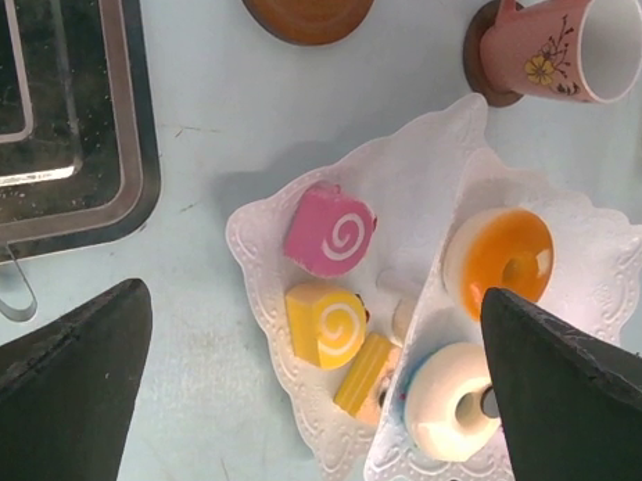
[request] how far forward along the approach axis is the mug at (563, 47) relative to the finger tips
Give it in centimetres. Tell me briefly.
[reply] Still 27.5 cm.
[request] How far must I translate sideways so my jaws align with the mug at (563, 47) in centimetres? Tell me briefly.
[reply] About 17.2 cm right, I think.
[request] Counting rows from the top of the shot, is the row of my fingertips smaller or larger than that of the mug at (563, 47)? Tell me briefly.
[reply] The row number is larger for the fingertips.
